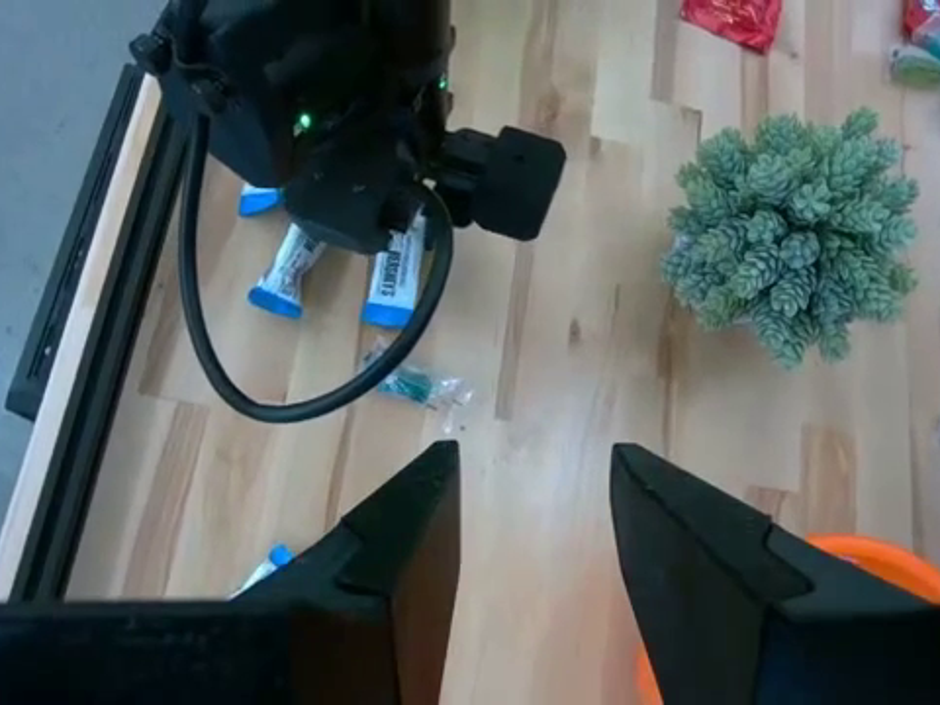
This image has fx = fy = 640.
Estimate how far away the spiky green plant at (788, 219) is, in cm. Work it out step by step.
True size ≈ 14.0 cm
Opposite edges: (779, 116), (801, 361)
Apparent size = √((801 - 779)² + (361 - 116)²) = 246 px
Distance from the camera = focal length × true size / apparent size = 640 × 14.0 / 246 = 36.4 cm
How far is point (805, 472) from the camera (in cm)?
43.9
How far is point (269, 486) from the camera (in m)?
0.38
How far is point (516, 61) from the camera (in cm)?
47.9
